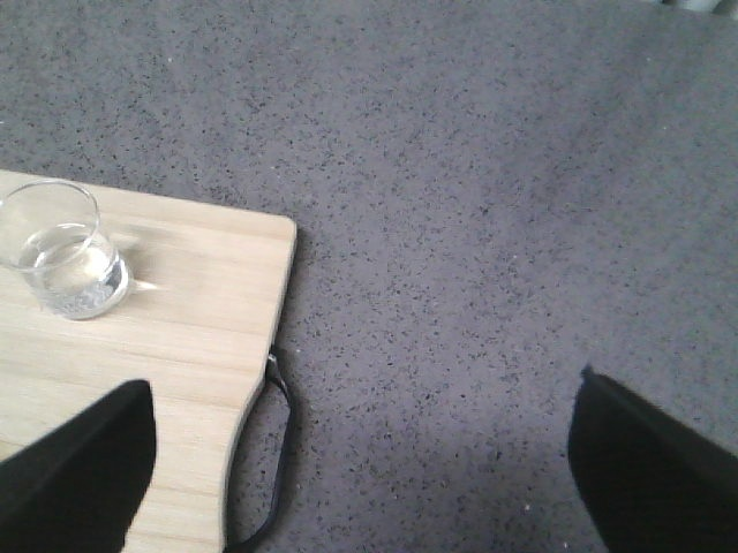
How big is the depth gap between the spot at pixel (662,161) and the spot at pixel (265,251)? Answer: 9.4 centimeters
How big is the depth gap between the spot at pixel (601,260) and the spot at pixel (45,379)? Answer: 9.2 centimeters
Depth ordering question: the spot at pixel (519,220) in front of the spot at pixel (709,90) relative to the camera? Yes or no? Answer: yes
I'd like the distance from the camera to the spot at pixel (148,169). Answer: 36.8 centimeters
